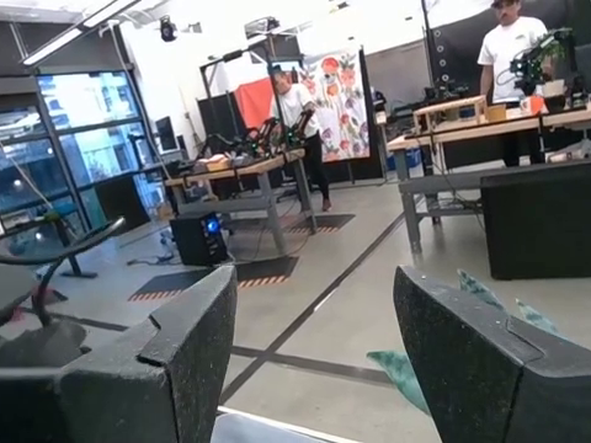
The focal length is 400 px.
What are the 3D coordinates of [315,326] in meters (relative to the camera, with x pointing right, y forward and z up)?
(0.113, 2.281, -0.594)

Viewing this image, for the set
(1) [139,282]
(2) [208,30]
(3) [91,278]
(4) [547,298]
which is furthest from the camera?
(2) [208,30]

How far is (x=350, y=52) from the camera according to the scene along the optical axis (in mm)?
4767

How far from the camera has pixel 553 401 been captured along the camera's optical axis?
2.13 inches

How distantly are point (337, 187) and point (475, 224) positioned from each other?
2.53m

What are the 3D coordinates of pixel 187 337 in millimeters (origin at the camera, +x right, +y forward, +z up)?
(-18, 67, -20)

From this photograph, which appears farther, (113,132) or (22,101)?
(113,132)

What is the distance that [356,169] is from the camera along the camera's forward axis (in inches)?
211.96

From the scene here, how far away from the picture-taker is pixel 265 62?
444.9 centimetres

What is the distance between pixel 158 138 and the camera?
490.2cm

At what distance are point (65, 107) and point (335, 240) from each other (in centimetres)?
362.1

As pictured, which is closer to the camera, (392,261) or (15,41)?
(392,261)

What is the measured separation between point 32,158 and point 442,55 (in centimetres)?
453.3

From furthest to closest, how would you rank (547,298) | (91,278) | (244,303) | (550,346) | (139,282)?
(91,278) → (139,282) → (244,303) → (547,298) → (550,346)

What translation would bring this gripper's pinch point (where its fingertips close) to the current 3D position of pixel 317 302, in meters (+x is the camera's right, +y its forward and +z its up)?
(0.127, 2.465, -0.496)

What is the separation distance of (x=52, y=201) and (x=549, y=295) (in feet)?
15.84

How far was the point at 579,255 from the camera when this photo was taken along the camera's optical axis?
2099mm

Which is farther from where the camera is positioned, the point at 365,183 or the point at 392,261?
the point at 365,183

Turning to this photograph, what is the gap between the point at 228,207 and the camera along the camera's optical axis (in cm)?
358.0

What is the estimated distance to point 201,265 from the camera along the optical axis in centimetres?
370.3

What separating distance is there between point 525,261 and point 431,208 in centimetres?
87.4

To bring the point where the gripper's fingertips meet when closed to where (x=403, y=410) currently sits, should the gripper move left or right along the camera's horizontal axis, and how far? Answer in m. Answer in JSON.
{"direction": "right", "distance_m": 0.406}

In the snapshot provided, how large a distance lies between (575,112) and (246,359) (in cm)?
214.7

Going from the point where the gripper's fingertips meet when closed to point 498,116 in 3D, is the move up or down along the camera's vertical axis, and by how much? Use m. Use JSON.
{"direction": "up", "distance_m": 0.652}

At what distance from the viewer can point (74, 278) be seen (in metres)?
4.23

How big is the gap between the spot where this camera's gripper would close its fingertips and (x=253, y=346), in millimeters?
2238

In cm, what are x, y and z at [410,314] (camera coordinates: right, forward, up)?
(2.7, 9.7, -2.2)
